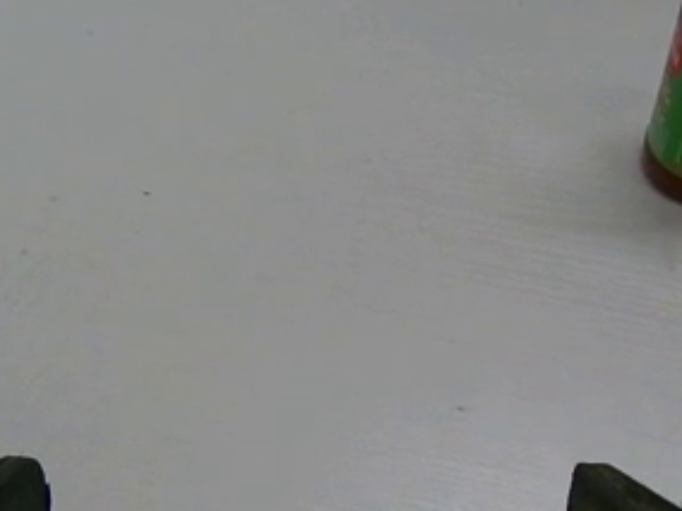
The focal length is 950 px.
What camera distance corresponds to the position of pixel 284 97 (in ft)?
1.55

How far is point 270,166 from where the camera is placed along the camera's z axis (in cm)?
44.9

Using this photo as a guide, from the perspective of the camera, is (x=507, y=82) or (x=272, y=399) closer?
(x=272, y=399)

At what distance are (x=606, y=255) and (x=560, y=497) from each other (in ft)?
0.36

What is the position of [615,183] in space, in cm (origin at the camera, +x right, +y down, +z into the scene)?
(12.1, -3.1, 42.3)

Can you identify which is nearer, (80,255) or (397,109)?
(80,255)

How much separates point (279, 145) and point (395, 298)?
10.3 cm

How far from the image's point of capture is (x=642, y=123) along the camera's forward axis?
0.44 meters

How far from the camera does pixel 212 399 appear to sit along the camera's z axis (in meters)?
0.38

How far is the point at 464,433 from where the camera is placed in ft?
1.19

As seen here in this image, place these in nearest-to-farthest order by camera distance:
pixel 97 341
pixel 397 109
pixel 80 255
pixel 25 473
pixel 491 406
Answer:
pixel 25 473
pixel 491 406
pixel 97 341
pixel 80 255
pixel 397 109

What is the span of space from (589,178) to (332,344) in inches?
5.44

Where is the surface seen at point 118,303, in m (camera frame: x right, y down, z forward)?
(-0.097, 0.021, 0.415)

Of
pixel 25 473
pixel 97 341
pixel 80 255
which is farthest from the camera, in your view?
pixel 80 255

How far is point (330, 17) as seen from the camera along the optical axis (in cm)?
50.1

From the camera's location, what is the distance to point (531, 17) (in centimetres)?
48.5

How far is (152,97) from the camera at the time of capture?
483 millimetres

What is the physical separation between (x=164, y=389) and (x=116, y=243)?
3.20 inches

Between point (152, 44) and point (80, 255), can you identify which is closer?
point (80, 255)

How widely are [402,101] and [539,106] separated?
64mm

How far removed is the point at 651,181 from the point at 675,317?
6.8cm

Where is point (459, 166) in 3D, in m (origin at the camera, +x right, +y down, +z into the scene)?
(0.054, -0.039, 0.437)

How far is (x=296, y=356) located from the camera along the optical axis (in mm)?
390
